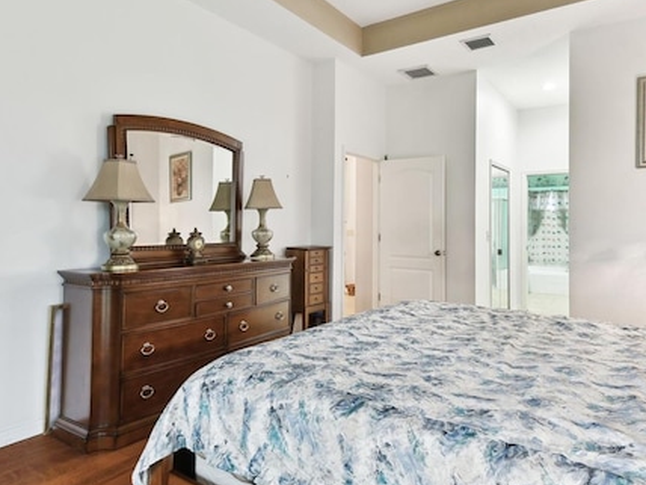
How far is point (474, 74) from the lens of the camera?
468 cm

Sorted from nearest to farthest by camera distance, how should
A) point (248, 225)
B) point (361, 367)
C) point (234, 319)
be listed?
point (361, 367)
point (234, 319)
point (248, 225)

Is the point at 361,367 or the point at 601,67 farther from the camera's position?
the point at 601,67

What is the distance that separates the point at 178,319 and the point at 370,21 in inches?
130

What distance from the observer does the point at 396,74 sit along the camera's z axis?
492 cm

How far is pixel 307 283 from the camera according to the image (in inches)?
171

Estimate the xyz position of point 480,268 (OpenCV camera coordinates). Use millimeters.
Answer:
(1748, 281, 4885)

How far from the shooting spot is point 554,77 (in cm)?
502

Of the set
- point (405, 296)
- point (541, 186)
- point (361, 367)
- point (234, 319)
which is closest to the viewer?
point (361, 367)

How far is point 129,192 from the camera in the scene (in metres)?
2.72

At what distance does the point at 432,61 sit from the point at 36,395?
424cm

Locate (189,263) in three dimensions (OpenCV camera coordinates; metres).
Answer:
(-0.95, 0.15, 3.29)

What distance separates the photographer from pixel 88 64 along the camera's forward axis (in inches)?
113

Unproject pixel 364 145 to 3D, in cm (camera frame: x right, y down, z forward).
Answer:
(48, -109, 502)

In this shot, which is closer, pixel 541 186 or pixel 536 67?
pixel 536 67

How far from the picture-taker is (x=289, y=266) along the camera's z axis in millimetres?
3701

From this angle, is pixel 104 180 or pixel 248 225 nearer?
pixel 104 180

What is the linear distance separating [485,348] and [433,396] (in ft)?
1.97

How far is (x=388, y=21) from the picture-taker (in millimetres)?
4252

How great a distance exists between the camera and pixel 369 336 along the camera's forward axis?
1933 millimetres

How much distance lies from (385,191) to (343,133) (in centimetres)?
95

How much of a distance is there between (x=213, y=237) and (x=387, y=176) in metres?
2.39

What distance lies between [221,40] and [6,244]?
7.32ft
